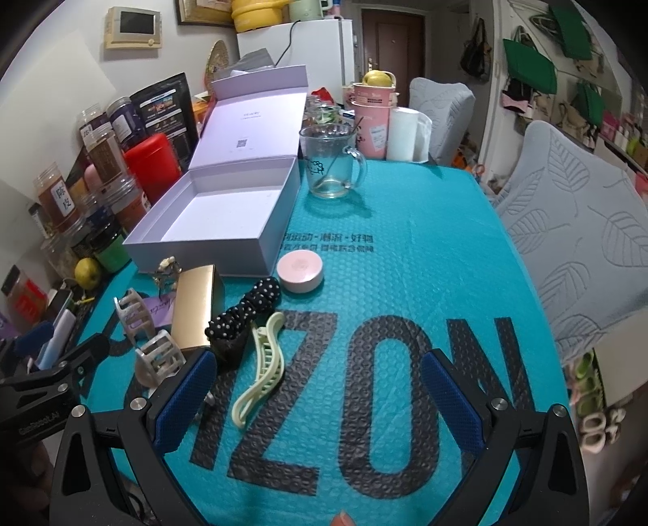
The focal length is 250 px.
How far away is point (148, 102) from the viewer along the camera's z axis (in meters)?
0.342

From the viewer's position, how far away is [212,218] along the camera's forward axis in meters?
0.379

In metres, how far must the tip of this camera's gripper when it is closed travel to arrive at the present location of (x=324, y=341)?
0.102

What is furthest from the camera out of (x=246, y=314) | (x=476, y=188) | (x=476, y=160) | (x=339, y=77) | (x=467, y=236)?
(x=476, y=160)

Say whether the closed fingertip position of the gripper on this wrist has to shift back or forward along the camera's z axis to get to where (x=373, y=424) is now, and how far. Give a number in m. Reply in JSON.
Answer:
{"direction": "forward", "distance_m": 0.044}

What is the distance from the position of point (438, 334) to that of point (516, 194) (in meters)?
0.406

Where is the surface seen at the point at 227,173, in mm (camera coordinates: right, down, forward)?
(-171, -192, 415)

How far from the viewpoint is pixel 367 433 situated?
0.168 m

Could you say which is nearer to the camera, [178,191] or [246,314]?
[246,314]

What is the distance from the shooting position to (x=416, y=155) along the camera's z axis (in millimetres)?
449

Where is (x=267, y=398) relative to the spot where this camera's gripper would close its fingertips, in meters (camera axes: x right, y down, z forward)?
(-0.045, 0.069, 0.064)

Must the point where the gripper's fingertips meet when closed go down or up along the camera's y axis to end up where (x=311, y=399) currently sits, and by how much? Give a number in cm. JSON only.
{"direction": "down", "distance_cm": 6.7}

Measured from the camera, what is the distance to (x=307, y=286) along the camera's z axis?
0.843 feet

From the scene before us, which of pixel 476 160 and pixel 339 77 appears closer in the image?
pixel 339 77

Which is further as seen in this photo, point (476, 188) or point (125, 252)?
point (476, 188)

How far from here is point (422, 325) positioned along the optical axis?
0.231m

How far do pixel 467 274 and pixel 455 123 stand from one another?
453 mm

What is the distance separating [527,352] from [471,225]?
209 mm

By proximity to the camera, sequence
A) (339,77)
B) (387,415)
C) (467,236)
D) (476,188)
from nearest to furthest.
(387,415), (467,236), (476,188), (339,77)

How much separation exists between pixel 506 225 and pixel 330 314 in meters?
0.430

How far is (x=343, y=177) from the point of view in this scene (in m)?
0.365

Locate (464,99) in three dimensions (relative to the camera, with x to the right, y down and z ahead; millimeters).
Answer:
(344, -419, 403)

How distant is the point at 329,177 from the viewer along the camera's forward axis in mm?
359

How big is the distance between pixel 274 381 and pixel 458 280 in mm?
229

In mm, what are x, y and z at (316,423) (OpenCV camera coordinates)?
(-2, 120, 177)

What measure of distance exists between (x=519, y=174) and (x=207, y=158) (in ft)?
2.119

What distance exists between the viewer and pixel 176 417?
67mm
